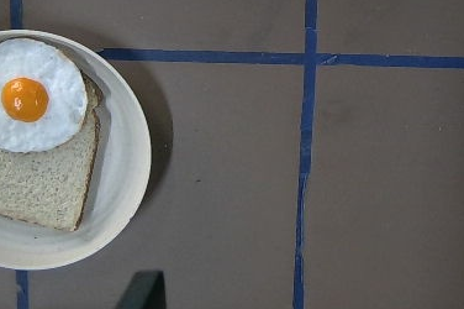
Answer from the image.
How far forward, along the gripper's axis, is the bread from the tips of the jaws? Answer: about 307 mm
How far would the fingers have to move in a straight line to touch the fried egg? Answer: about 365 mm
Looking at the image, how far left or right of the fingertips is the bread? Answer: 223 mm to the left
